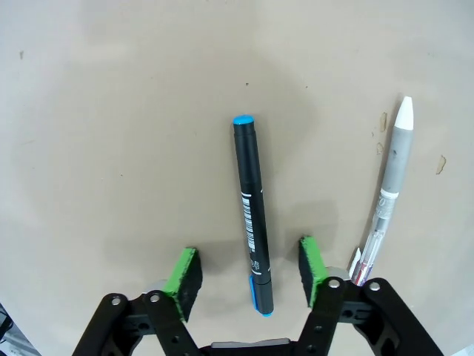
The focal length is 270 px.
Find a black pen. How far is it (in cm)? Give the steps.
Pixel: (251, 215)
Opposite edges: (244, 216), (265, 214)
Size in the image = √((265 - 244)² + (216 - 214)²) = 21 px
Real size ≈ 1.0 cm
Distance = focal length × real size / size in the image = 270 × 1.0 / 21 = 12.9 cm
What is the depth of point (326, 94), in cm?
11.4
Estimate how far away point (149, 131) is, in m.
0.118
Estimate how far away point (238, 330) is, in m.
0.189
